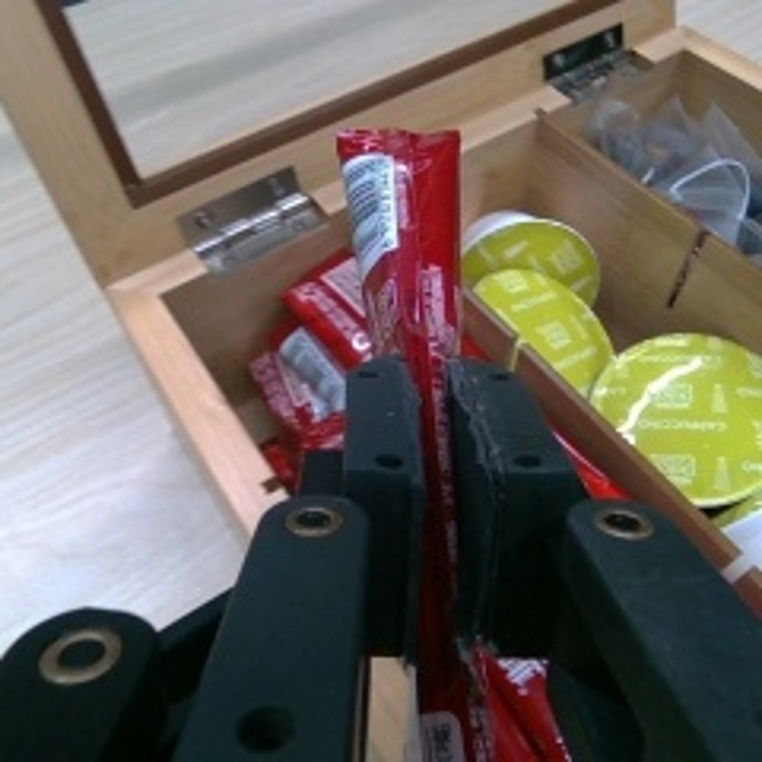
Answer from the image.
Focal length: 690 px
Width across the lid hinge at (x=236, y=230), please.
1.9 centimetres

